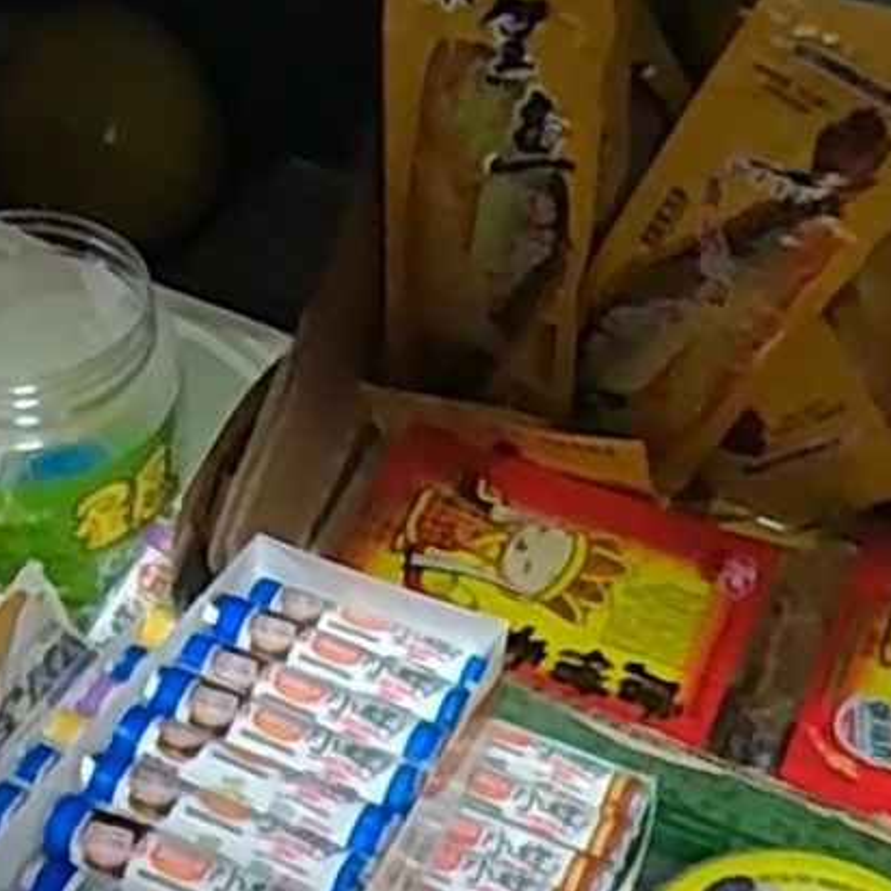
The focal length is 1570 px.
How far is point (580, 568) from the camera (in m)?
0.537
